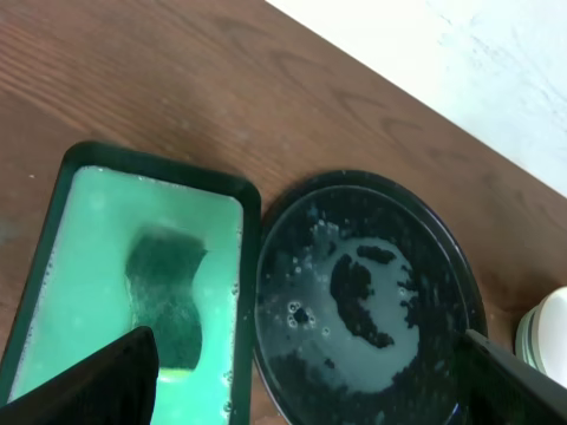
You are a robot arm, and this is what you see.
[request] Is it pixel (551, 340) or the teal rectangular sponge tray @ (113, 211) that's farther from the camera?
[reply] Pixel (551, 340).
